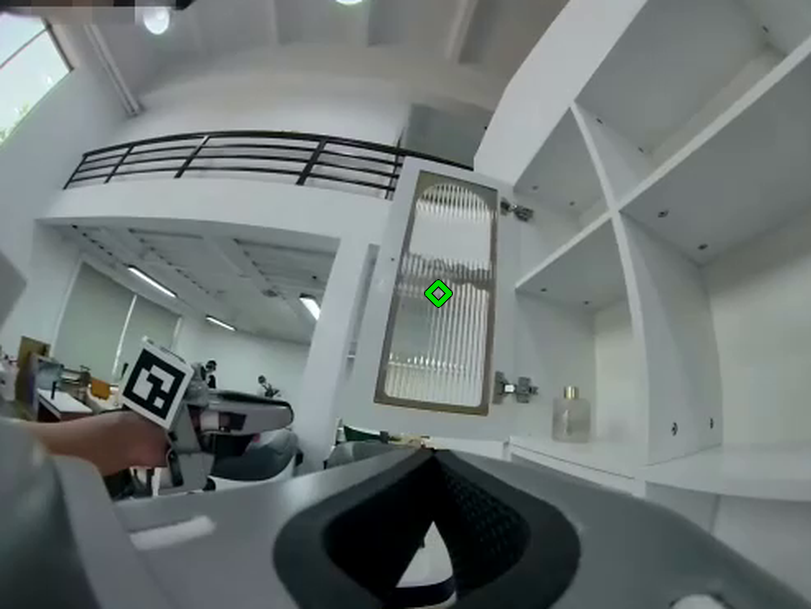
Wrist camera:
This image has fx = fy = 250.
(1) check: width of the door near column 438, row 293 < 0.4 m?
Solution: Yes.
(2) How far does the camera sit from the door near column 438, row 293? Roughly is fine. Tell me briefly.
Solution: The distance between the lens and the door near column 438, row 293 is 0.49 m.
